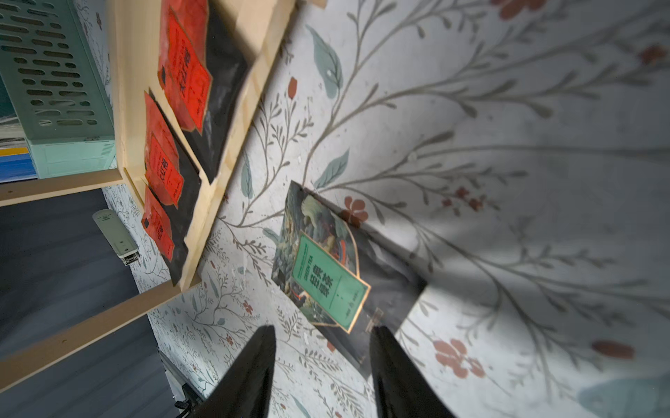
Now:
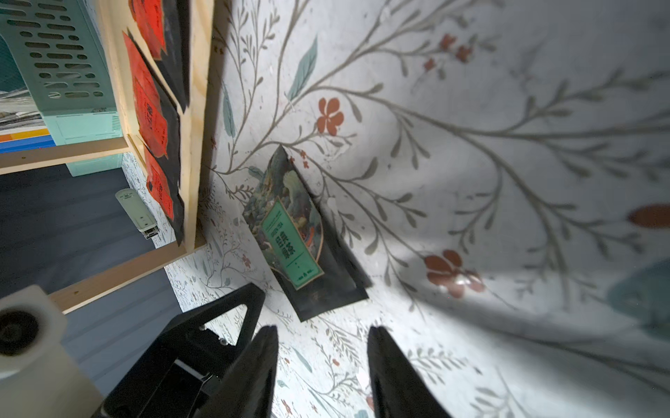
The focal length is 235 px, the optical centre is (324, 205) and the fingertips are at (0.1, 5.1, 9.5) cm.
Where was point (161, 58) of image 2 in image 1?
[191, 132]
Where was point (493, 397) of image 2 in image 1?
out of view
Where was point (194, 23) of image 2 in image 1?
[236, 121]
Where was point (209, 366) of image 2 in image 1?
out of view
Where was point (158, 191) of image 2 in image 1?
[157, 230]
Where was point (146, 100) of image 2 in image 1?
[162, 155]
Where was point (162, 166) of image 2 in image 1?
[168, 212]
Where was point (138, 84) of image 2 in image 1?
[154, 139]
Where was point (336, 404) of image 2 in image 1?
out of view
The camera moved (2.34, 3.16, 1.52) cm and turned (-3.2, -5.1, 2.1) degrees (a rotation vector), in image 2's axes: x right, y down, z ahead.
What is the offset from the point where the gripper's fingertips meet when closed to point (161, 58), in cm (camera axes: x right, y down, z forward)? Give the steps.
Match in image 1: (191, 132)
Lens distortion: small
Without the rotation = (191, 132) rotated by (3.2, 5.1, -2.1) degrees = (213, 125)
Disparity in y = 125 − 58 = 67 px
Pixels from centre = 125 − 205 = -80 px
Depth = (focal length × move down − pixels from centre × move ahead) / disparity = (235 × 3.16 − (-80) × 1.52) / 67 = (742.6 − (-121.6)) / 67 = 864.2 / 67 = 12.9 cm
Right of the camera ≈ -9.0 cm
Down from the camera ≈ -7.5 cm
From the fingertips = (right, down, depth) − fingertips = (-9.0, -7.5, 12.9) − (0.1, 5.1, 9.5) = (-9.1, -12.6, 3.4) cm
Between the fingers? no
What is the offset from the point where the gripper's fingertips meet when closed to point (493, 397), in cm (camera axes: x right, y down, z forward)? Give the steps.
Match in image 1: out of view, so can't triangulate
Depth by eye ≈ 9.1 cm
Right of the camera ≈ 6.6 cm
Down from the camera ≈ 7.0 cm
From the fingertips = (right, down, depth) − fingertips = (6.6, 7.0, 9.1) − (0.1, 5.1, 9.5) = (6.5, 1.9, -0.4) cm
Between the fingers? no
